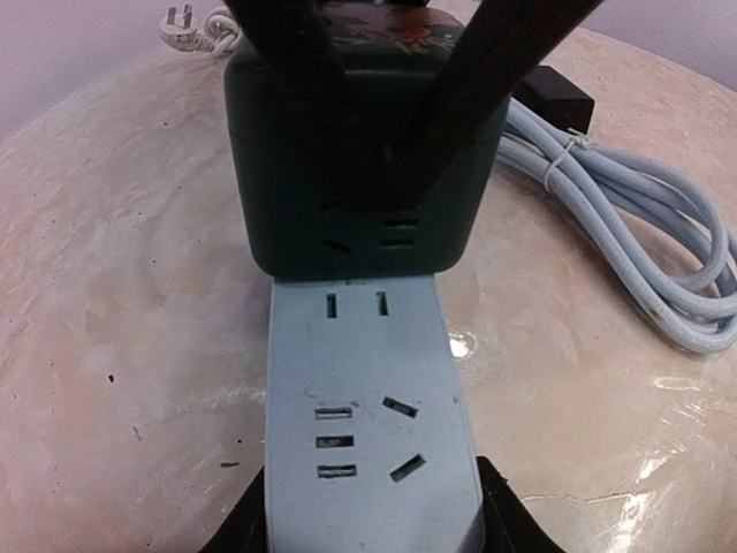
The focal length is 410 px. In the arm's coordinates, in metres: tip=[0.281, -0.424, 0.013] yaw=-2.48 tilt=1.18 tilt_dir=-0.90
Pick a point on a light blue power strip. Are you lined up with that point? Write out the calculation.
Light blue power strip: at (369, 380)
Where the gripper would land, going straight down: (374, 478)
Offset right in the picture: about 0.001 m
Offset up in the picture: about 0.017 m
Picture right, in the arm's axes = (cos(yaw), sin(yaw)) = (cos(-2.48), sin(-2.48)) = (-0.789, -0.614)
Picture up, in the arm's axes = (-sin(yaw), cos(yaw)) = (0.614, -0.789)
Move = offset right * picture right + offset up * picture up = 0.001 * (-0.789, -0.614) + 0.017 * (0.614, -0.789) = (0.010, -0.014) m
New position = tip + move = (0.281, -0.424) + (0.010, -0.014) = (0.291, -0.438) m
Length of the move = sqrt(0.010^2 + (-0.014)^2) = 0.017 m
Lined up (within 0.02 m)? 0.017 < 0.02, so yes
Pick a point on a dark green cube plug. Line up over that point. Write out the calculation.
Dark green cube plug: at (282, 196)
Where the gripper would land, going straight down: (374, 478)
Offset right in the picture: about -0.015 m
Offset up in the picture: about 0.044 m
Picture right, in the arm's axes = (cos(yaw), sin(yaw)) = (cos(-2.48), sin(-2.48)) = (-0.789, -0.614)
Picture up, in the arm's axes = (-sin(yaw), cos(yaw)) = (0.614, -0.789)
Move = offset right * picture right + offset up * picture up = -0.015 * (-0.789, -0.614) + 0.044 * (0.614, -0.789) = (0.039, -0.026) m
New position = tip + move = (0.281, -0.424) + (0.039, -0.026) = (0.320, -0.450) m
Length of the move = sqrt(0.039^2 + (-0.026)^2) = 0.047 m
Already lined up (within 0.02 m)? 0.047 >= 0.02, so no
